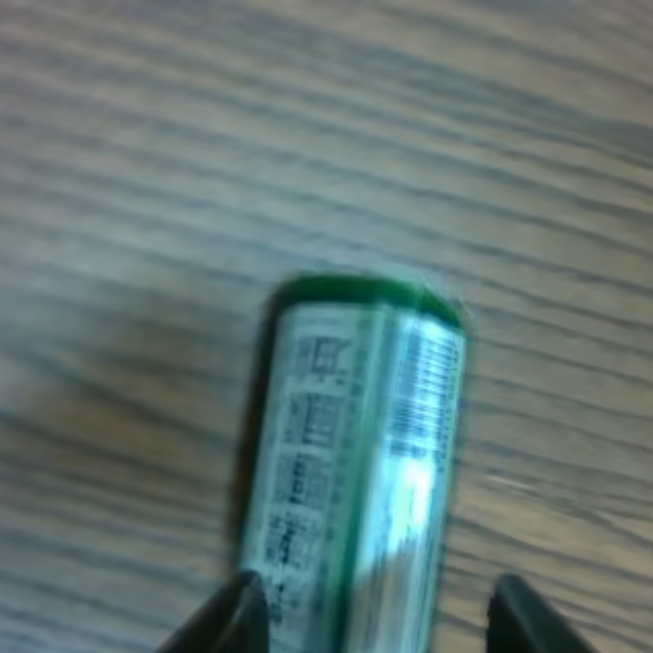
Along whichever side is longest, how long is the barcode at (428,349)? The real-world length of the barcode at (428,349) comes to approximately 2.4 centimetres.
